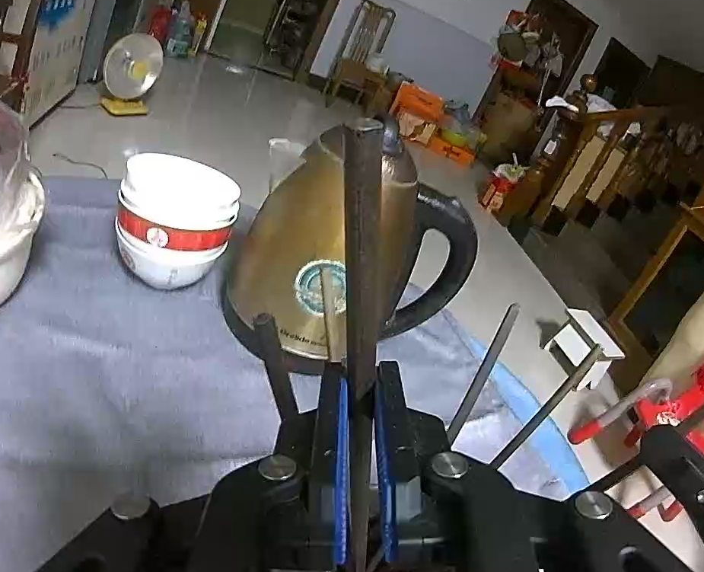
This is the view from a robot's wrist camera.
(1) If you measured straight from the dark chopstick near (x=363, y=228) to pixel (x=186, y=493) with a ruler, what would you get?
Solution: 28.4 centimetres
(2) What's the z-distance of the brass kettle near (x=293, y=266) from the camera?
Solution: 38.7 centimetres
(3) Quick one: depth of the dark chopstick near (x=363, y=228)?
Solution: 8.9 centimetres
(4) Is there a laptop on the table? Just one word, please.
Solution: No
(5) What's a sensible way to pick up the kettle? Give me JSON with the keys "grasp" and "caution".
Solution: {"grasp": "Hold it by the black handle and lift it upright.", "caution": "Avoid touching the metal body, as it may be hot, and keep it level in case there is water inside."}
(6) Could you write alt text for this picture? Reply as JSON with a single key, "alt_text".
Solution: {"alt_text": "A gripper holds a dark stick upright above a table with a grey cloth, where a metallic kettle and a stack of white bowls stand in a tiled room."}
